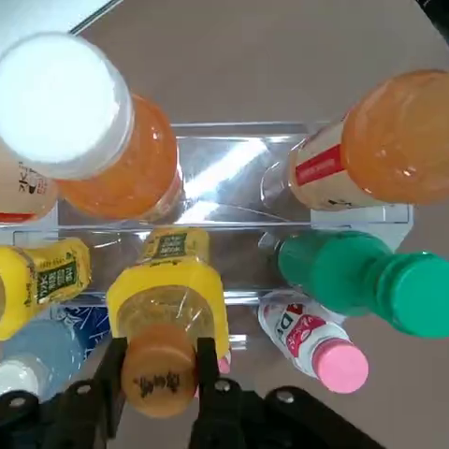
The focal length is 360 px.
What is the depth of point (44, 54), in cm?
9.9
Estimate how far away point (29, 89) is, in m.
0.10
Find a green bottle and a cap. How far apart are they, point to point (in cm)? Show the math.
Green bottle: at (348, 270), depth ≈ 24.4 cm
Cap: at (340, 364), depth ≈ 28.3 cm
Offset across the image ≈ 7.9 cm
Depth offset = 28.3 - 24.4 = 3.9 cm
Distance = √(offset across the image² + depth offset²) = √(7.9² + 3.9²) = 8.8 cm
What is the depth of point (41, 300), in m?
0.26
